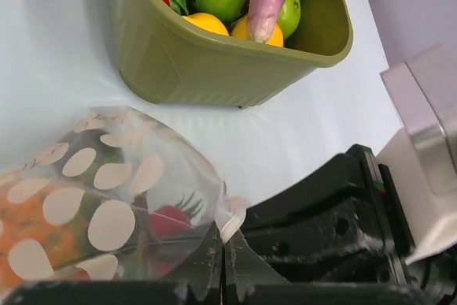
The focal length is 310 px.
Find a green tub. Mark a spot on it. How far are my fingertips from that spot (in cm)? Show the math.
Where the fingertips would meet: pixel (223, 222), depth ≈ 14.9 cm
Green tub: pixel (209, 71), depth ≈ 32.5 cm
Ahead = object depth − fingertip depth = 32.5 − 14.9 = 17.6 cm
Right of the fingertips ≈ -1.7 cm
Down from the fingertips ≈ -13.8 cm
Total distance = √(ahead² + right² + down²) = √(17.6² + (-1.7)² + (-13.8)²) = 22.4 cm
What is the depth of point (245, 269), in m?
0.087
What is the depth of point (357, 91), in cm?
64.7
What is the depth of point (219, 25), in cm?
32.7
